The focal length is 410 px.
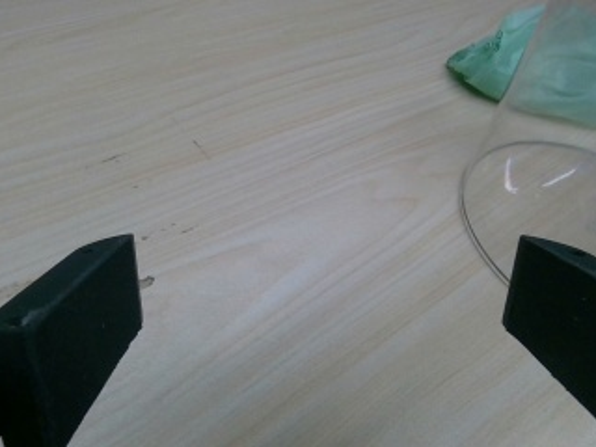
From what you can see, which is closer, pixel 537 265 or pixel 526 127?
pixel 537 265

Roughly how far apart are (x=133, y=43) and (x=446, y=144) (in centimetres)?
23.1

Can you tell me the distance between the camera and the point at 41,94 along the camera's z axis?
0.804ft

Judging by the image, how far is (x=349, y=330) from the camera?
0.542ft

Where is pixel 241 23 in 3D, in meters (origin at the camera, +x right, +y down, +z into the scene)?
(-0.046, -0.163, 0.328)

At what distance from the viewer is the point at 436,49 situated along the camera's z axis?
1.076ft

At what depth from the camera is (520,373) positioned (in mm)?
161

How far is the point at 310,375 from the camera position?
0.499ft

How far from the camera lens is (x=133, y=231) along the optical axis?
18.6 centimetres

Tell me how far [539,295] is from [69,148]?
0.226 m

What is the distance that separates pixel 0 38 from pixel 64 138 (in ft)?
0.437

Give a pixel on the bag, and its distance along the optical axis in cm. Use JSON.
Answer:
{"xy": [490, 62], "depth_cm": 29.3}

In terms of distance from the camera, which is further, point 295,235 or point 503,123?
point 503,123

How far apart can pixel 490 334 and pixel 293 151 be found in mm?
135

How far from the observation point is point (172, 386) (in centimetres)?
14.4

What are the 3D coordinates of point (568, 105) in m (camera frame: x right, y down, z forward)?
(0.183, -0.080, 0.277)

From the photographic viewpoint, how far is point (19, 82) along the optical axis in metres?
0.250

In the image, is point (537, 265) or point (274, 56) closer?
point (537, 265)
